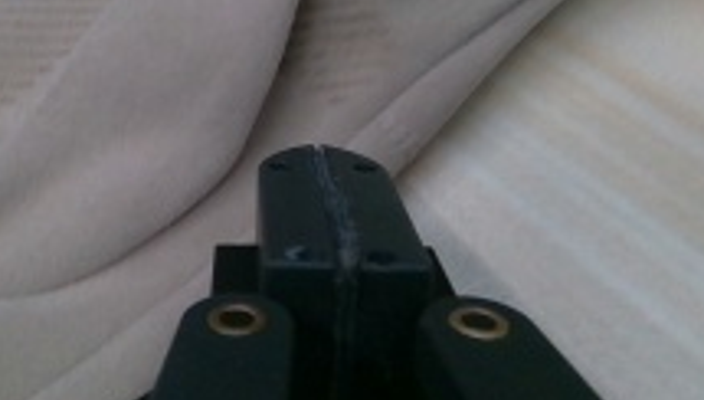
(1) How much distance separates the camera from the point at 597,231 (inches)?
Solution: about 5.1 in
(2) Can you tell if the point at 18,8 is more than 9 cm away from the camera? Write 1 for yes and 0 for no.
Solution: 1
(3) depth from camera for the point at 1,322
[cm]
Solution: about 10.6 cm
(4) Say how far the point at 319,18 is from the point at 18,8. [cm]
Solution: about 6.0 cm
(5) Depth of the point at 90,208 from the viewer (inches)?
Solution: about 4.3 in
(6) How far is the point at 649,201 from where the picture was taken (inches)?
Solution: about 5.2 in
